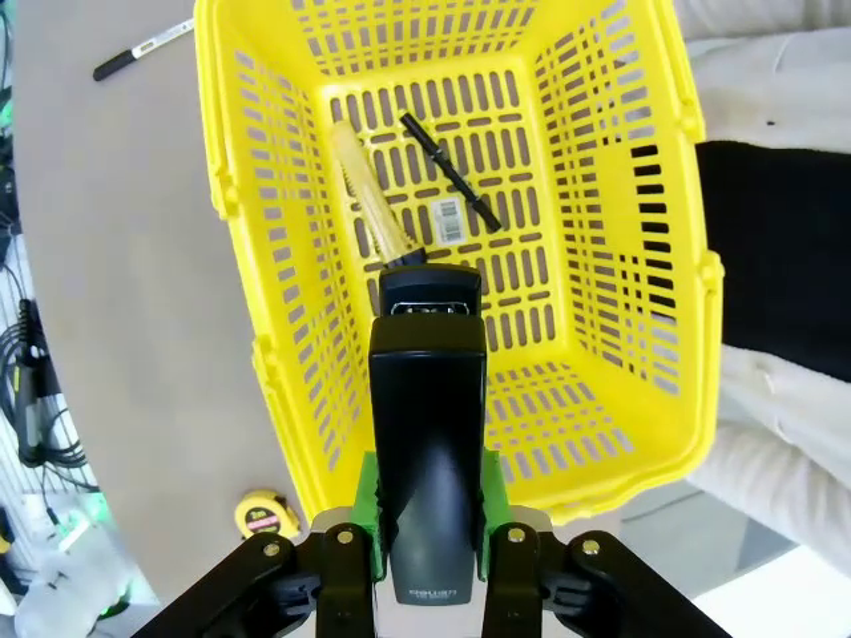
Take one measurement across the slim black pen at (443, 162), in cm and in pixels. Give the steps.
Real size ≈ 10.6 cm
Endpoints: (404, 114), (498, 229)
Apparent size = √((498 - 404)² + (229 - 114)²) = 149 px
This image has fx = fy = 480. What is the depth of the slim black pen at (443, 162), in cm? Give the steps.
Depth = focal length × real size / apparent size = 480 × 10.6 / 149 = 34.1 cm
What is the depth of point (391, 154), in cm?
33.3
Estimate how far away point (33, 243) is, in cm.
34.8
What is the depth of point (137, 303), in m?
0.366
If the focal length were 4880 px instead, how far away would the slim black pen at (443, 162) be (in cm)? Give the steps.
Depth = focal length × real size / apparent size = 4880 × 10.6 / 149 = 347.2 cm
